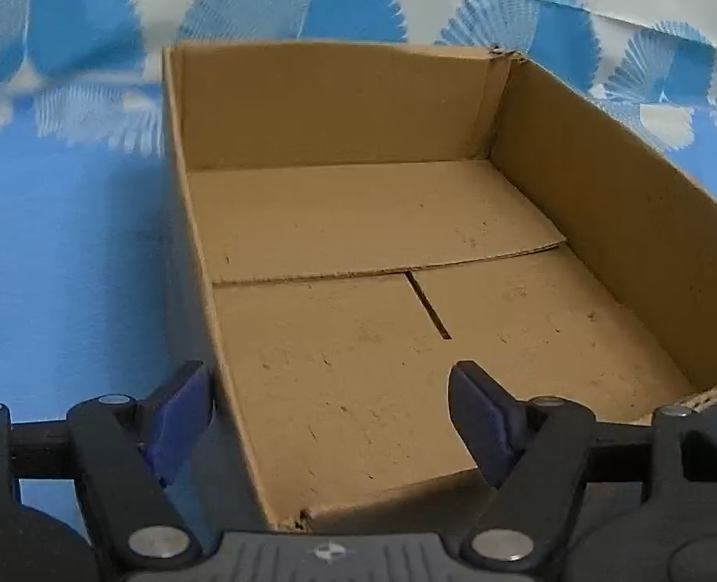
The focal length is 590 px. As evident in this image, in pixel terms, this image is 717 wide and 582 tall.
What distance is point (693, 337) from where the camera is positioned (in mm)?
314

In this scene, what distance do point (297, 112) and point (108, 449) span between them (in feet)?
1.222

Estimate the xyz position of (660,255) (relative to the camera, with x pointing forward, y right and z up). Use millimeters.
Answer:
(337, 192, 19)

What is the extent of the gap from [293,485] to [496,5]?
2.046ft

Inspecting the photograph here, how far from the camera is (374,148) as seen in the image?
45.9 cm

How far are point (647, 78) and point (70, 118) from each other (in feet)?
2.609

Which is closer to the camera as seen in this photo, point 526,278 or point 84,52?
point 526,278

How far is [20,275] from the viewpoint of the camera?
0.353m

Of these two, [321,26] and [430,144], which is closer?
[430,144]

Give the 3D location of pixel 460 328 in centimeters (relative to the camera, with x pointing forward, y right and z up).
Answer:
(34.3, 6.0, -2.3)

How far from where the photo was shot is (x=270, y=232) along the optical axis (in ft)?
1.270

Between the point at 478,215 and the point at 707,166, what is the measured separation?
41.6 cm

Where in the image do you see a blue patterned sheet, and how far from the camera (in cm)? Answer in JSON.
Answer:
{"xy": [53, 216], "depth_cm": 40.5}

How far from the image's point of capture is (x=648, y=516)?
0.065 meters

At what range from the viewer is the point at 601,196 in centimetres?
38.4

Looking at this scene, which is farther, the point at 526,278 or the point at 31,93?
the point at 31,93

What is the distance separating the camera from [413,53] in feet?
1.347

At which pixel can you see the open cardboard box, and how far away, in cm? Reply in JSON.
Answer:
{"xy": [650, 208], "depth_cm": 34.0}

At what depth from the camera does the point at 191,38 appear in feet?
1.804
